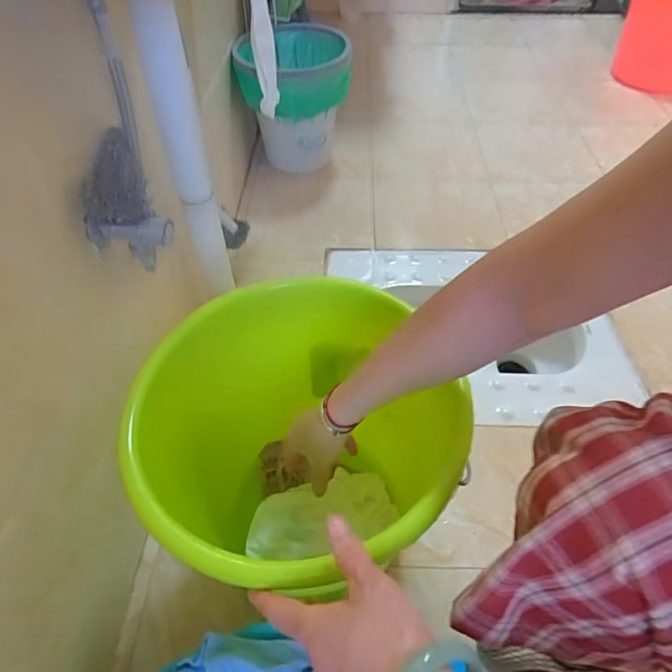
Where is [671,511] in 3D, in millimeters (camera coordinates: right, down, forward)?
(154, 80, 219)

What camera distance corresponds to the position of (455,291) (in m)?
0.379

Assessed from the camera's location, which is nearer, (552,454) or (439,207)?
(552,454)

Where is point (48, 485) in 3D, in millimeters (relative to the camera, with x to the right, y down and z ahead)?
(-271, 139, 464)

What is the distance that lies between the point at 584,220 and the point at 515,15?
2057mm

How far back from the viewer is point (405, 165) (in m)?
1.258

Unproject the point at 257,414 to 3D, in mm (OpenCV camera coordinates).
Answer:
(-106, 105, 660)

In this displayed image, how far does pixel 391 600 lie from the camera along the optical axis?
0.901ft

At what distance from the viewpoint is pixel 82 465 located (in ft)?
1.694

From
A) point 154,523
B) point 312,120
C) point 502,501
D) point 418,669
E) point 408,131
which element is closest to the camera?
point 418,669

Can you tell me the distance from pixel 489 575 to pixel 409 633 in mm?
57

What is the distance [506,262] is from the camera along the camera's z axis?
343 millimetres

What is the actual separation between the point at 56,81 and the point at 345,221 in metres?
0.665

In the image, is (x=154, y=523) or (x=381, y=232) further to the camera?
(x=381, y=232)

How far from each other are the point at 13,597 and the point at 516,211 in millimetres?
1054

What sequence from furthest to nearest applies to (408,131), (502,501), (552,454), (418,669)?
(408,131)
(502,501)
(552,454)
(418,669)

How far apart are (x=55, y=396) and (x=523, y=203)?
1015 mm

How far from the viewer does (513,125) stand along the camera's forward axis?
52.65 inches

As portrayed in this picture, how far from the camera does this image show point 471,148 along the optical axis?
1.280 meters

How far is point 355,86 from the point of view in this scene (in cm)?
144.3

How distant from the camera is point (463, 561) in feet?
2.072

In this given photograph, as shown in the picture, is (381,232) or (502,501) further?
(381,232)

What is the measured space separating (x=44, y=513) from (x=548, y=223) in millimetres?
496
